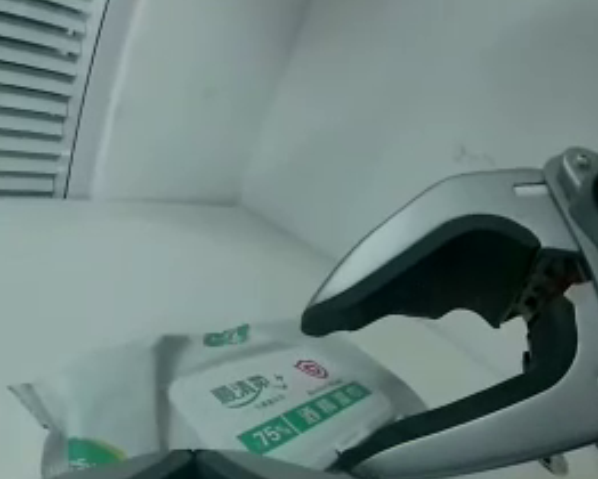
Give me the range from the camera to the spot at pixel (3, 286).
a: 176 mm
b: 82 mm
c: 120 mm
a
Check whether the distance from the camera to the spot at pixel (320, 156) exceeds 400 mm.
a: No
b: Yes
b
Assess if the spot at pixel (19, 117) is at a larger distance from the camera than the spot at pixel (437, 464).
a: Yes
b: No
a
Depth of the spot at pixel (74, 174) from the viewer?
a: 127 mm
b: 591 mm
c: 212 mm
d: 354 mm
d
